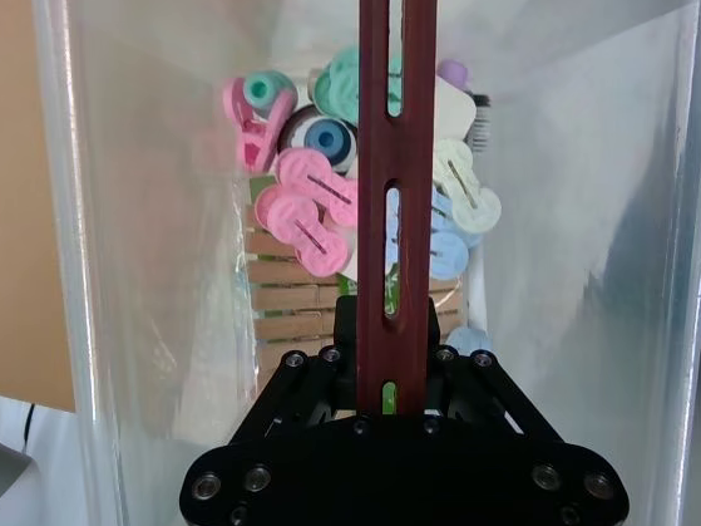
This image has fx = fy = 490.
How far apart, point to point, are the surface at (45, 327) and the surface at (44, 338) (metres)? 0.011 metres
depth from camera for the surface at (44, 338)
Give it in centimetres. 44.1 centimetres
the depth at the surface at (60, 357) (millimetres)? 448 millimetres
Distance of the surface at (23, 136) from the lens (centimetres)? 38.9 centimetres
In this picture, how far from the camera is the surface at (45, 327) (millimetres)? 438 millimetres
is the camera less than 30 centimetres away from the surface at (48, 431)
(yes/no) no
